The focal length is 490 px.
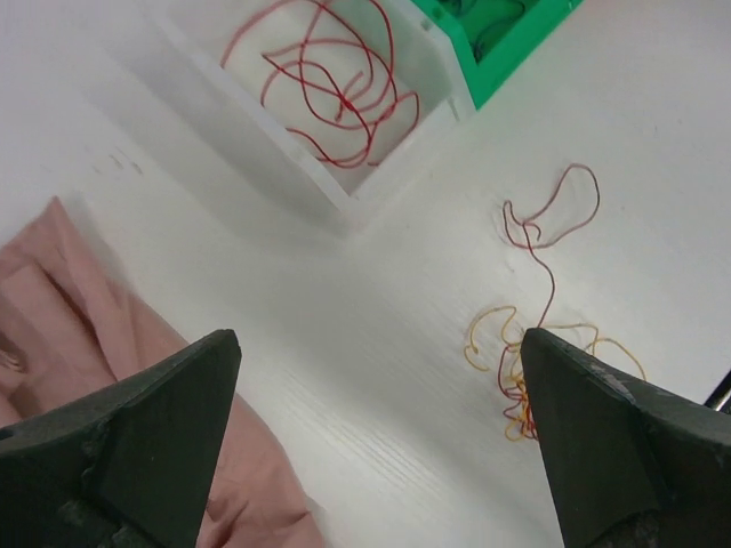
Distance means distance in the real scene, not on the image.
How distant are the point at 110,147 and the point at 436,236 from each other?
24.8 cm

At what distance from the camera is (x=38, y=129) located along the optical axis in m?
0.364

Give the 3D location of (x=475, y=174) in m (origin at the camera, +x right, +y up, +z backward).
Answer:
(0.085, 0.076, -0.374)

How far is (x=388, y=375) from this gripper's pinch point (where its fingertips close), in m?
0.225

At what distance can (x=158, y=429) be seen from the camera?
97mm

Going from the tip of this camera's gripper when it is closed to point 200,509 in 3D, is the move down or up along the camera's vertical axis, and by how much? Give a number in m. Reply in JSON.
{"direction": "down", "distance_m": 0.037}

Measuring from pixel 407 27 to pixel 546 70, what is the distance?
0.447 feet

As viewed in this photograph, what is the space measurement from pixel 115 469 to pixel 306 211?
297mm

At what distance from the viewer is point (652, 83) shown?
0.381 metres

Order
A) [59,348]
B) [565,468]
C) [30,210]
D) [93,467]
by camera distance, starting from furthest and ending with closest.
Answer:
1. [30,210]
2. [59,348]
3. [565,468]
4. [93,467]

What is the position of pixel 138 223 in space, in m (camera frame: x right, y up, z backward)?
(-0.164, 0.037, -0.365)

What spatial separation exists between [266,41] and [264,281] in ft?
0.588

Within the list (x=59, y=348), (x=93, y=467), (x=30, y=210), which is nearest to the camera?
(x=93, y=467)

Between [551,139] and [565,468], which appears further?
[551,139]

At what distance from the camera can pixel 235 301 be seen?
36.5cm

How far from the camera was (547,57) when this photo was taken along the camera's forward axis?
1.243 ft

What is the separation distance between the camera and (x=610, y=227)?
0.377m

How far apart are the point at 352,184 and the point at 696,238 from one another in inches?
10.83

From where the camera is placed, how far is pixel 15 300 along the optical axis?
0.337 meters

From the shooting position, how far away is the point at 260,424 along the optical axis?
1.178ft

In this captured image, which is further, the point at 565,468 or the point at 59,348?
the point at 59,348

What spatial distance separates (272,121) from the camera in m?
0.295

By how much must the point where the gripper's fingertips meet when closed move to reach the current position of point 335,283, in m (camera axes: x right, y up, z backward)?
(-0.026, 0.012, -0.219)

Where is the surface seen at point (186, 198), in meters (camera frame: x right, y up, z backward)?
(-0.130, 0.056, -0.367)

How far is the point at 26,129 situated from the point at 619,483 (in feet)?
1.399

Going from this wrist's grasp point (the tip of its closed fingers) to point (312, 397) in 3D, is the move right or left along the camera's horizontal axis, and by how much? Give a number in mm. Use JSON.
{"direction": "left", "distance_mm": 43}
